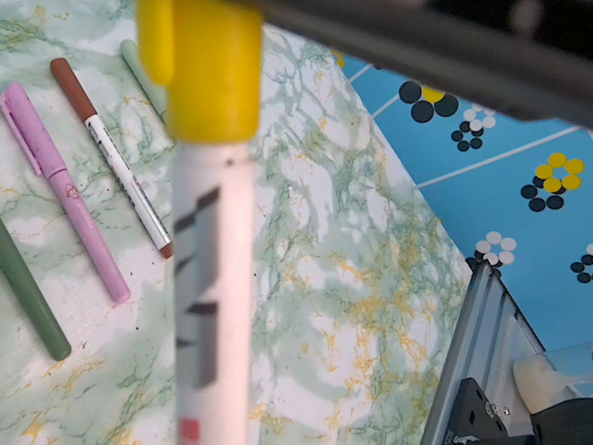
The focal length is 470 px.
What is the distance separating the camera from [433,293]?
55.6 cm

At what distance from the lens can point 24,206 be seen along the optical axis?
0.240 metres

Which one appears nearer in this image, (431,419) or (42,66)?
(42,66)

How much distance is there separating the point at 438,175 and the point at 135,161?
471mm

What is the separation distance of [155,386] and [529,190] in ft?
1.777

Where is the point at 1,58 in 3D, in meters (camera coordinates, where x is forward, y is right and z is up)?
(0.262, -0.182, 0.095)

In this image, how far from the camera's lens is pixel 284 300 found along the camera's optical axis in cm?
37.1

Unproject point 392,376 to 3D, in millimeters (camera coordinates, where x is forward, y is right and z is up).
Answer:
(435, 78, -124)

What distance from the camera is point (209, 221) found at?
0.055 metres

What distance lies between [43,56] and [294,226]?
234mm

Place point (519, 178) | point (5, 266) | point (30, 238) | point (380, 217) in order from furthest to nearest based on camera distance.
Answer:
1. point (519, 178)
2. point (380, 217)
3. point (30, 238)
4. point (5, 266)

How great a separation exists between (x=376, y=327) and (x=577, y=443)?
0.154 metres

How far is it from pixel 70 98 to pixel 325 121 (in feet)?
1.000

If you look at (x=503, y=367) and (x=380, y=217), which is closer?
(x=380, y=217)

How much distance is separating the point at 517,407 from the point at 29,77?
0.575 m

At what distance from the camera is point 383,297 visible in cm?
47.7

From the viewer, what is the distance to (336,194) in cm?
48.9

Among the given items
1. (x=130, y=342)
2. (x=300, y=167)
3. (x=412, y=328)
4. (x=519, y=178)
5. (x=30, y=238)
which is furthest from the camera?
(x=519, y=178)

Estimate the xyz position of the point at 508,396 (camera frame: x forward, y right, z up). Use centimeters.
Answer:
(57.8, 22.4, -17.9)

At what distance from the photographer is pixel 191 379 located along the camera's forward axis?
0.199ft

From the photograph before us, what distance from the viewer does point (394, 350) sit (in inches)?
17.84

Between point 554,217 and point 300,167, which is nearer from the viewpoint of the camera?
point 300,167

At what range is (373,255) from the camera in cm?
49.4
